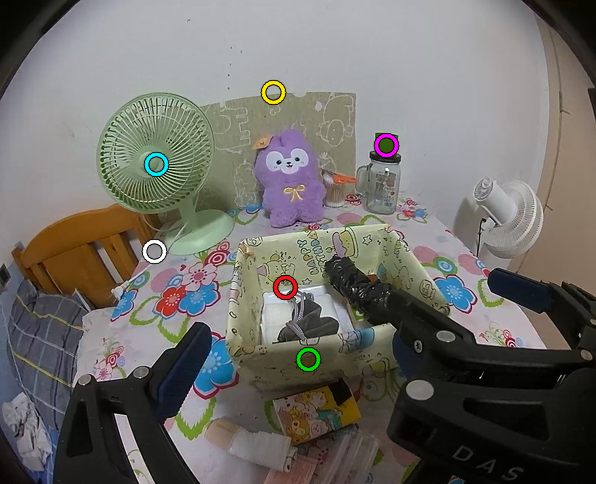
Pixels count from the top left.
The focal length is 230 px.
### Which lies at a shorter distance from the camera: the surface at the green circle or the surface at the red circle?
the surface at the green circle

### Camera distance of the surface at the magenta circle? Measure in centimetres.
approximately 41.9cm

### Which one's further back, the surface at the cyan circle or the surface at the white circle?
the surface at the white circle

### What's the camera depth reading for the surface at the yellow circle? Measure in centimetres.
approximately 42.6cm

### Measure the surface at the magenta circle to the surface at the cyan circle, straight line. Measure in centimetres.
approximately 43.9cm

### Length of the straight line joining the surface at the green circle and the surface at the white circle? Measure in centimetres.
approximately 46.6cm

